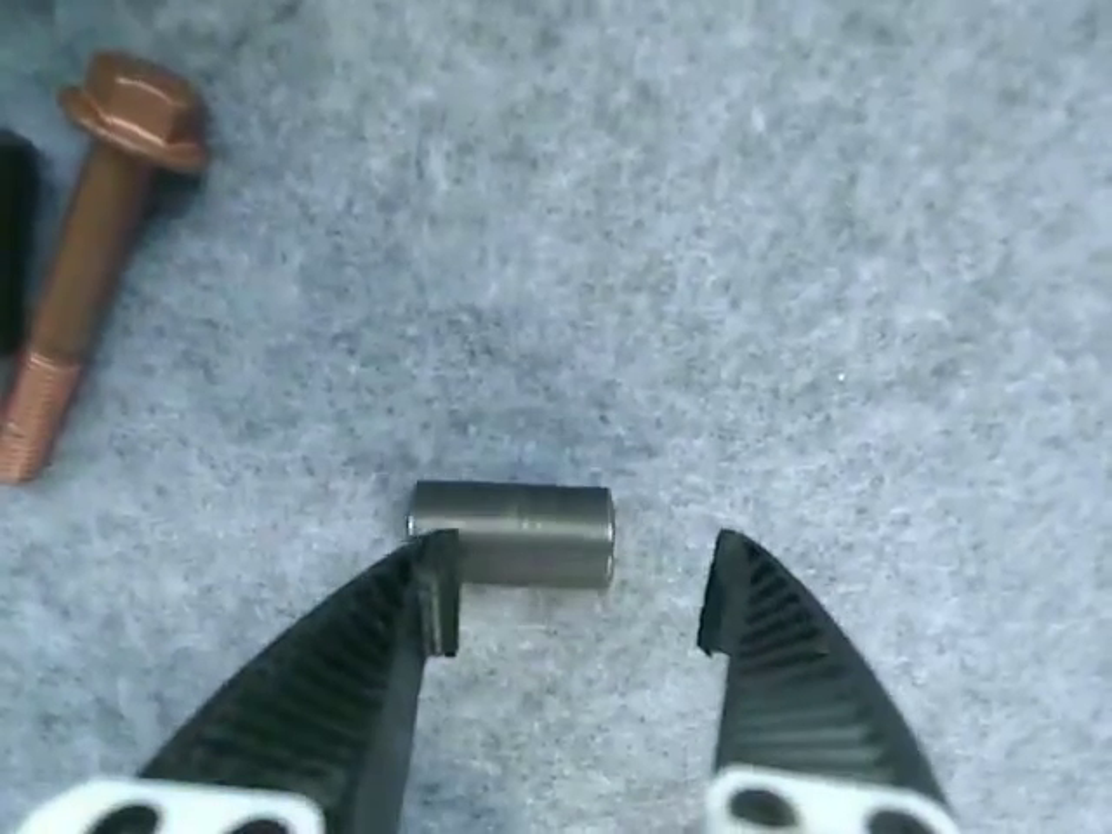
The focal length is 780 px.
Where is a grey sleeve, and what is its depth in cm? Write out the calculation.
Pixel: (513, 534)
Opposite edges: (406, 530), (613, 539)
Apparent size = sqrt((613 - 406)^2 + (539 - 530)^2) = 207 px
Physical size ≈ 3.6 cm
Distance = focal length * physical size / apparent size = 780 * 3.6 / 207 = 13.6 cm
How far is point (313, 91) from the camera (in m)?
0.121
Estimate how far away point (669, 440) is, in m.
0.139
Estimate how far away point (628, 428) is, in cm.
13.9
